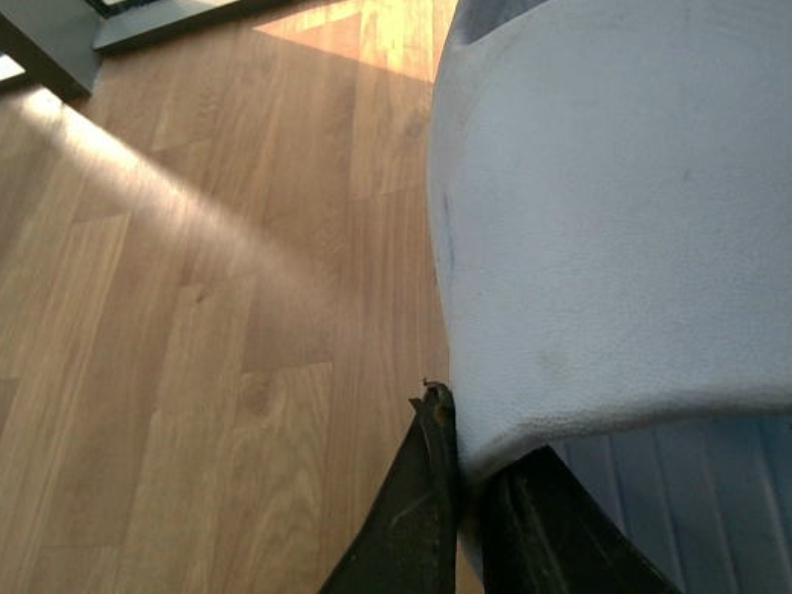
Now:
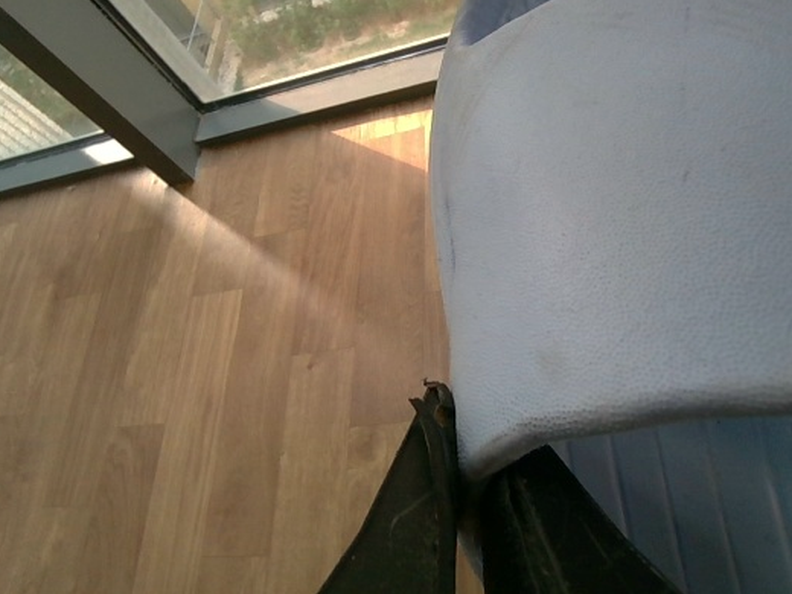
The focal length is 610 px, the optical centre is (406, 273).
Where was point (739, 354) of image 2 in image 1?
on the gripper
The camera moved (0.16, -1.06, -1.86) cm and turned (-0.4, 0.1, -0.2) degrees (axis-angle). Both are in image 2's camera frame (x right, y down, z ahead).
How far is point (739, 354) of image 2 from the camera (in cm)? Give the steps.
Same point in image 1: it moves with the camera, so can't triangulate
Depth ≈ 6.2 cm
